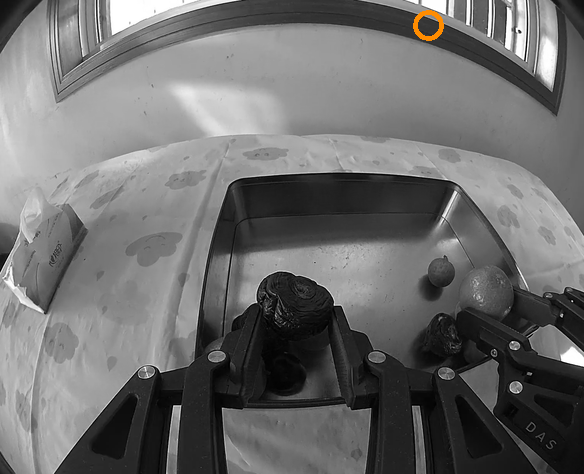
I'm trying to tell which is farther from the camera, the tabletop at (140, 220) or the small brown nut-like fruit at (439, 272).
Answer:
The more distant is the tabletop.
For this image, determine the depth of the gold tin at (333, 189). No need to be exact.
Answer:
Maybe 0.22 meters.
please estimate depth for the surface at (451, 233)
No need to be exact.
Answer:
0.22 meters from the camera.
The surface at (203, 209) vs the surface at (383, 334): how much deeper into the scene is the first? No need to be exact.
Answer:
Something like 0.10 meters.
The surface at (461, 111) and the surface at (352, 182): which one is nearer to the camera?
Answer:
the surface at (352, 182)
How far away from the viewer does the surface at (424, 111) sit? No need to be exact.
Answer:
Roughly 0.44 meters from the viewpoint.
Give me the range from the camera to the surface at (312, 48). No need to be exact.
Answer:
Estimated at 0.36 meters.
